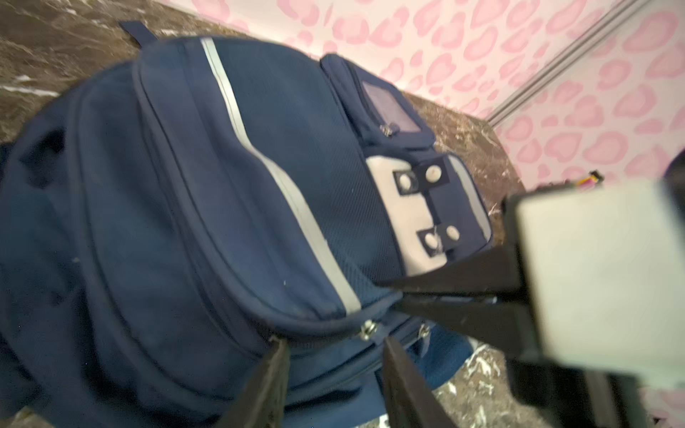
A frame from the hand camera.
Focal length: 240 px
Measured from the camera, the spot at (49, 244) is 13.1 centimeters away.
From the spot at (198, 246) to the spot at (426, 102) it is 62.9 centimeters.
The camera is separated from the spot at (426, 102) by 59.1 centimeters.
The spot at (351, 315) has a depth from the camera of 10.8 centimeters.
From the viewpoint of this photo, the spot at (198, 246) is 10.4 centimeters away.
